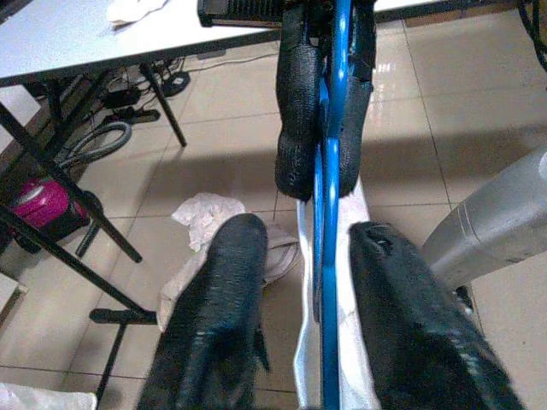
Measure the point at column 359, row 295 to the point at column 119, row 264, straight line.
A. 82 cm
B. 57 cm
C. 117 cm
C.
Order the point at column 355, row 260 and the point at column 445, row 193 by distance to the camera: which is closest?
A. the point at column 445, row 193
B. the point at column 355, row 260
B.
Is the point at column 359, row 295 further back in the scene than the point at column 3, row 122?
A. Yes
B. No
B.
